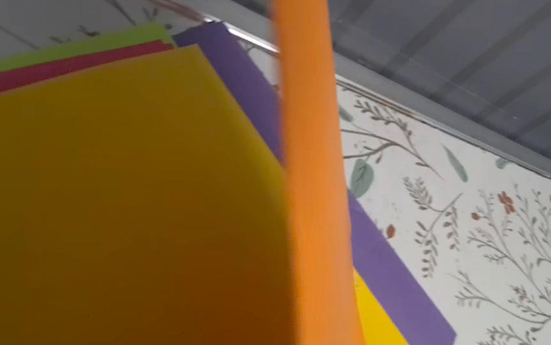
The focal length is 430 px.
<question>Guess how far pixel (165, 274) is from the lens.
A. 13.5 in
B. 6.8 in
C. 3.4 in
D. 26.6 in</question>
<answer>B</answer>
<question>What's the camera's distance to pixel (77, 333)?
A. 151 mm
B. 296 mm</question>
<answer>A</answer>
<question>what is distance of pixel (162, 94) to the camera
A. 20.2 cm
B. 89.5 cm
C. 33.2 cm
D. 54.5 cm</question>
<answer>A</answer>
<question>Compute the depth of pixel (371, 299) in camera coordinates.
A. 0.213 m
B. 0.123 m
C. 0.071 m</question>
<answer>A</answer>
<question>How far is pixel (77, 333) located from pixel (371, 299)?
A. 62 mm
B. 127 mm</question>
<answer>B</answer>
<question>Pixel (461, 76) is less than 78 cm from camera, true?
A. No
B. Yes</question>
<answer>B</answer>
